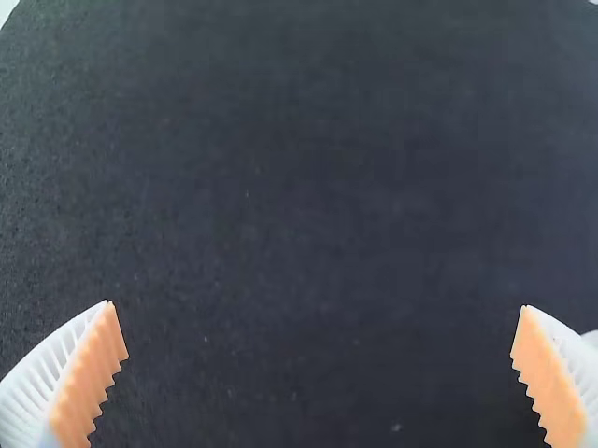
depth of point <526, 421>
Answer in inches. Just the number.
9.3
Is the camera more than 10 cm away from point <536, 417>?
yep
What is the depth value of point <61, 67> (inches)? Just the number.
12.5
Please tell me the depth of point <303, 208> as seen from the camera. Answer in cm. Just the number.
28.7
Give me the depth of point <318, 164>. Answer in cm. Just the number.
30.9
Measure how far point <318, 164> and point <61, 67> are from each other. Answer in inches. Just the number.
8.2
